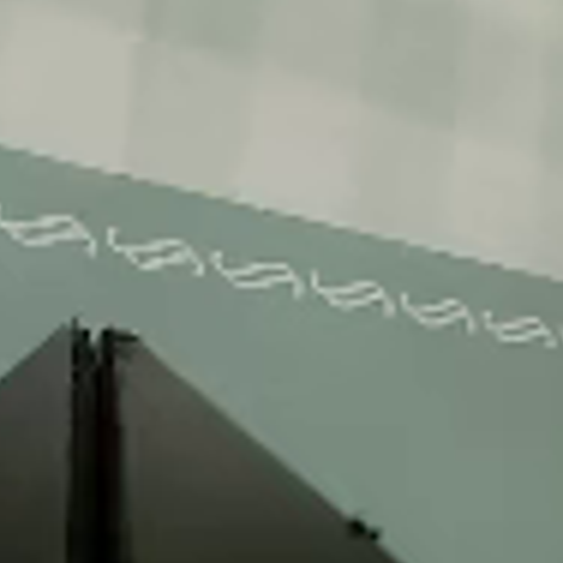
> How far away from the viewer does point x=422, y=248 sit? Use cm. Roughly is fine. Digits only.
45
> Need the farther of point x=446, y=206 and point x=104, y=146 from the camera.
point x=446, y=206
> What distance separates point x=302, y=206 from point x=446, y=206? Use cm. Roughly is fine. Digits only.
6
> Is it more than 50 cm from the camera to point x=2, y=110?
No
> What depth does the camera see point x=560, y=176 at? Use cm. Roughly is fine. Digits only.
48
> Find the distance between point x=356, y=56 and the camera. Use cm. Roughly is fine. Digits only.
43
